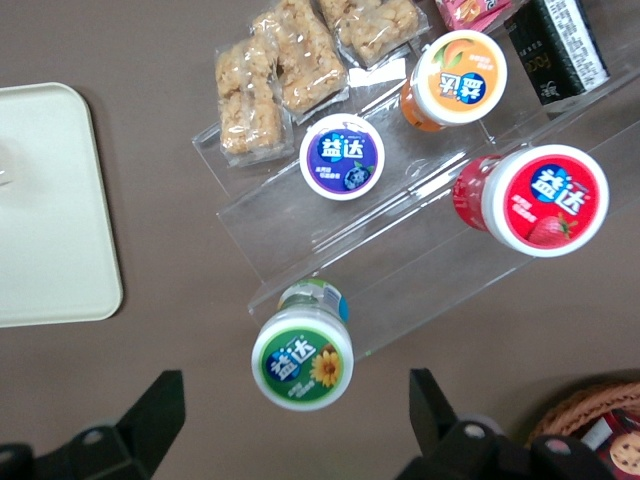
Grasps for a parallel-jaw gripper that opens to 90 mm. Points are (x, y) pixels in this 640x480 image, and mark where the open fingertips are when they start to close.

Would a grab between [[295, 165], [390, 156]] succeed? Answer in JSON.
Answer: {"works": true}

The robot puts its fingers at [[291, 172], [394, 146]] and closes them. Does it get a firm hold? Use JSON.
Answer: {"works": true}

